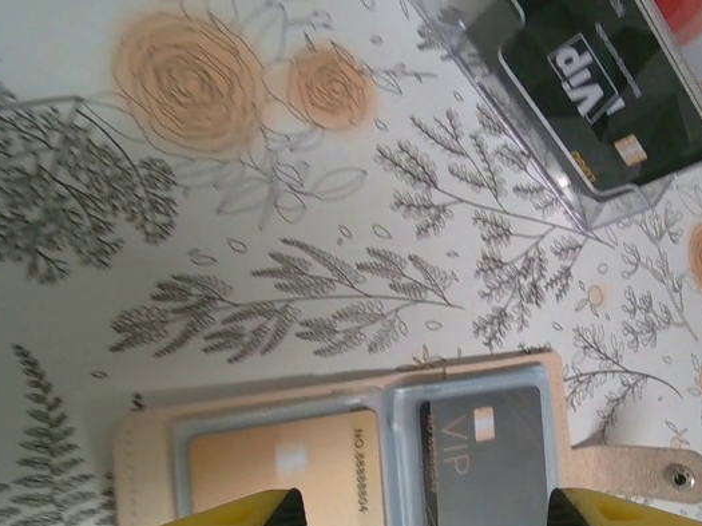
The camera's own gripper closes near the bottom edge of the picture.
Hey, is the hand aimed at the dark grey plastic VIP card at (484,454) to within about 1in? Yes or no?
No.
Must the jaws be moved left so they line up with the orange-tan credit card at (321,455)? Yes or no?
Yes.
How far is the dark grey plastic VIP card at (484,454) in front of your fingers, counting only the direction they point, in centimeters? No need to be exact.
About 7cm.
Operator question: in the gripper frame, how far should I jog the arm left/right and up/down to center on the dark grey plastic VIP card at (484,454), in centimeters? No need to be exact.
Right 2cm and down 5cm.
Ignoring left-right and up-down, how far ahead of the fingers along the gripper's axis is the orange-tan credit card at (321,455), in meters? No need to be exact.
About 0.05m.
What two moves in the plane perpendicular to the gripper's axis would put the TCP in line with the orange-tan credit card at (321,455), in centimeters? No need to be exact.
Left 3cm and down 3cm.
